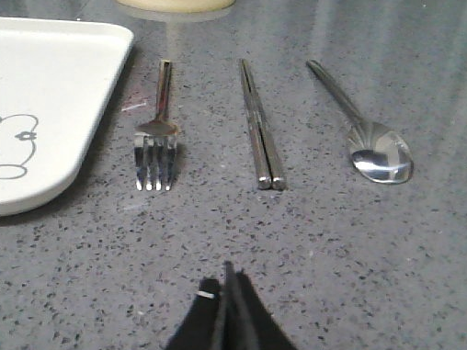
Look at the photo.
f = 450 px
(1) Measure the sideways offset of the spoon from the jaws.
(a) left: 0.089 m
(b) right: 0.089 m
Solution: (b)
(2) Determine how far the end effector tips are from the metal fork.
(a) 0.536 m
(b) 0.278 m
(c) 0.144 m
(d) 0.075 m
Solution: (c)
(3) From the tips of the fingers, how far forward along the approach axis is the spoon?
(a) 0.410 m
(b) 0.042 m
(c) 0.089 m
(d) 0.191 m
Solution: (d)
